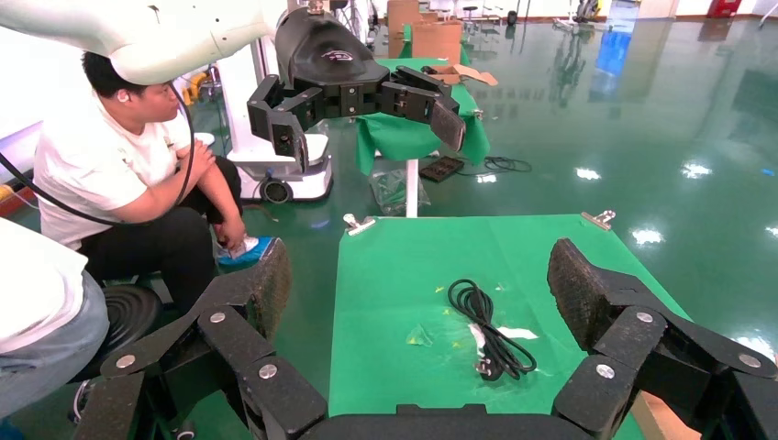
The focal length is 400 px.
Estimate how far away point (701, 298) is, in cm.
162.5
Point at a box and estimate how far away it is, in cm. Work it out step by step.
Pixel: (436, 36)
Edges: (413, 42), (460, 42)
Size in the image = 460 − 413 = 47 px
Actual size ≈ 31.0 cm
Distance from the camera = focal length × actual size / size in the image = 400 × 31.0 / 47 = 263.8 cm
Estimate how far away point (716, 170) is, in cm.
250.0
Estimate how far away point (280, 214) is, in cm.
233.9
